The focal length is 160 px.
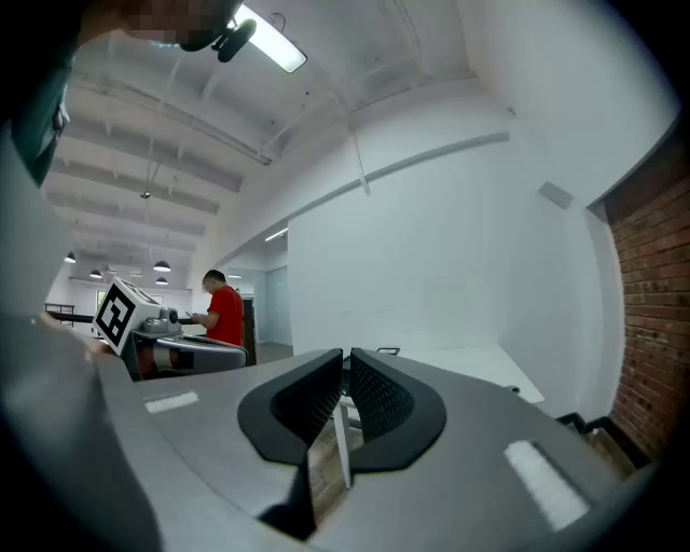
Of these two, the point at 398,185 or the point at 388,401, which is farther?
the point at 398,185

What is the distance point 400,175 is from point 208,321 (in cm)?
193.0

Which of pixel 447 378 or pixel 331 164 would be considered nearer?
pixel 447 378

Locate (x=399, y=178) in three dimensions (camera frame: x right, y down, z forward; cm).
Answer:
(42.0, -73.2, 115.6)

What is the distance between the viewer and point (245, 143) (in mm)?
1774

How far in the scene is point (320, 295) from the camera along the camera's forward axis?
1432mm

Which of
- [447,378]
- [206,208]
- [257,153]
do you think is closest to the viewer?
[447,378]

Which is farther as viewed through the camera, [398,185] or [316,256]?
[316,256]

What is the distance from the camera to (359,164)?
1.30m

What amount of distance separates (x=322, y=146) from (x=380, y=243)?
1.45 m

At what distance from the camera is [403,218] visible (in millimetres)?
1111

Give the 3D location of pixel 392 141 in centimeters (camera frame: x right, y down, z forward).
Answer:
(39.9, -110.6, 115.1)

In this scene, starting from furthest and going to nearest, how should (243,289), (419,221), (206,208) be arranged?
(243,289), (206,208), (419,221)

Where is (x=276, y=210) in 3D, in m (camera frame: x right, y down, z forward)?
(-0.896, -0.766, 1.917)

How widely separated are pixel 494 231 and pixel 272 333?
516.2cm

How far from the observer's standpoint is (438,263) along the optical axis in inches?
37.62

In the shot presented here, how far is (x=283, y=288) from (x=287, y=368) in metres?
4.60

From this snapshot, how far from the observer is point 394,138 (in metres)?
1.15

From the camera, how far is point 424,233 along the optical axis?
1.02 meters

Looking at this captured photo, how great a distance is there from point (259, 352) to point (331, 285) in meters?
3.48

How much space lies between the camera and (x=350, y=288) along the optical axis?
1277mm

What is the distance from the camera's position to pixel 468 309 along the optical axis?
2.711 feet

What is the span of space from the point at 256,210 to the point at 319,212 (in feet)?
4.55
